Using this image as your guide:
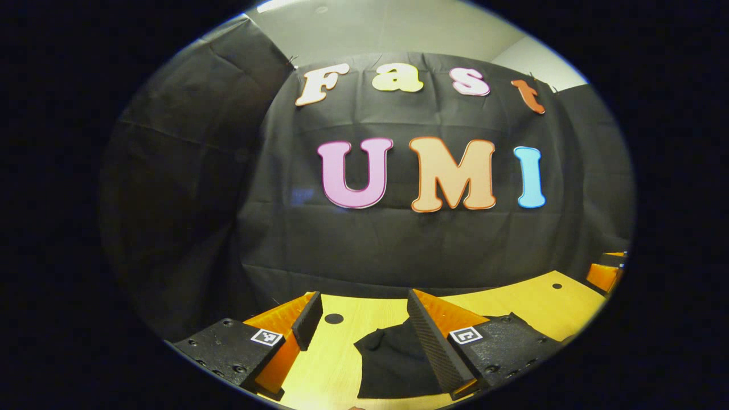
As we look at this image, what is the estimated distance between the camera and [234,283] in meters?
0.56

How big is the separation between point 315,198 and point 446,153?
523 mm

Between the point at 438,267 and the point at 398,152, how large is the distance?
0.49 metres

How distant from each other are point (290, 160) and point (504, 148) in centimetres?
88.2

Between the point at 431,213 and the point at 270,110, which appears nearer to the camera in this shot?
the point at 431,213

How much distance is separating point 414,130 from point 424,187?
24.5cm

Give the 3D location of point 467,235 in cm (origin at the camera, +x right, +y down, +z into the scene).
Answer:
(36.7, 11.4, 56.0)

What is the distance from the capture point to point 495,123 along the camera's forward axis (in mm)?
496

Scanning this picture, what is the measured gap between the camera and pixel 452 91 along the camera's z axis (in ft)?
1.75

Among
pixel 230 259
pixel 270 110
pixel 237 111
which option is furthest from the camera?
pixel 270 110

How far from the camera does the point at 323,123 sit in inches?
26.50

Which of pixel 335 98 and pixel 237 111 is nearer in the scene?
pixel 237 111

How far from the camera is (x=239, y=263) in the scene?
63.2cm

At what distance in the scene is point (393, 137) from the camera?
60.5 centimetres

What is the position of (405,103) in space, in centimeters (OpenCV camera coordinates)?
(16.0, -46.6, 58.8)

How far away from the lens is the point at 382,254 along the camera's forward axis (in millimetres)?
632

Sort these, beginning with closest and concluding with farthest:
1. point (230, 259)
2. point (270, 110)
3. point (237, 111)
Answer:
point (237, 111)
point (230, 259)
point (270, 110)

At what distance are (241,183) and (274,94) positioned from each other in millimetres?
535

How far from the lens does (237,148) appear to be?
1.815 feet

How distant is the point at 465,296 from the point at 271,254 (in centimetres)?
77.5

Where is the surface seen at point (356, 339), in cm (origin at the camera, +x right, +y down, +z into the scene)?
(-2.0, 34.8, 30.9)

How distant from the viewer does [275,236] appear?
2.267 feet
